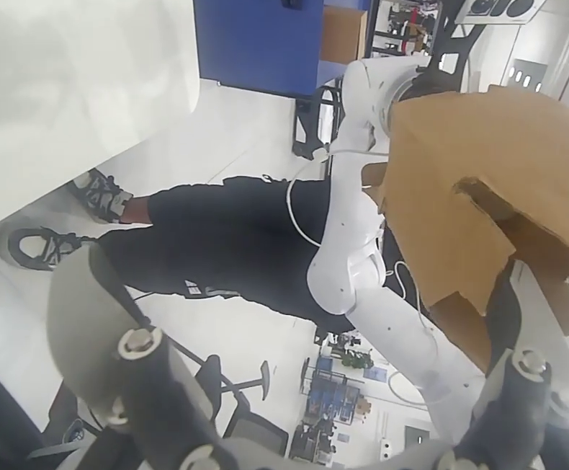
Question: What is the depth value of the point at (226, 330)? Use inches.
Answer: 103.5 in or so.

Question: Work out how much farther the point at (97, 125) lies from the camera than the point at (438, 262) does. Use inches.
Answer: The point at (97, 125) is farther by 9.8 in.

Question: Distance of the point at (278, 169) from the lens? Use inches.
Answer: Approximately 129.0 in.

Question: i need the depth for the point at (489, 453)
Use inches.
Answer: That's 2.2 in.

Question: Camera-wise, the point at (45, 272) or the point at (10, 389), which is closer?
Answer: Looks like the point at (10, 389).

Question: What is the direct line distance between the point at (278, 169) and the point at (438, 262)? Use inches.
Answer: That's roughly 125.7 in.

